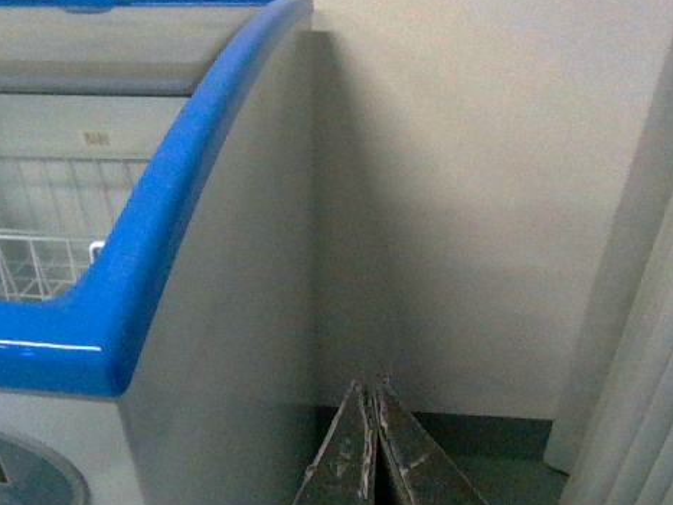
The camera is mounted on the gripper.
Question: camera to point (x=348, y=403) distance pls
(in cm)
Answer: It's roughly 8.9 cm from the lens.

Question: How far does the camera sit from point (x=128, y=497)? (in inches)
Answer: Roughly 10.4 in from the viewpoint.

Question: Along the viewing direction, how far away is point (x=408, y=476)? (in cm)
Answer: About 7.4 cm.

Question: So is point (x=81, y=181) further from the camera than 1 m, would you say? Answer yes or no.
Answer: No

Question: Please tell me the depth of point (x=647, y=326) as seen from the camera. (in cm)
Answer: Depth: 64.6 cm.

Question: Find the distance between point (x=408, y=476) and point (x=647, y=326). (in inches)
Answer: Close to 26.2 in.

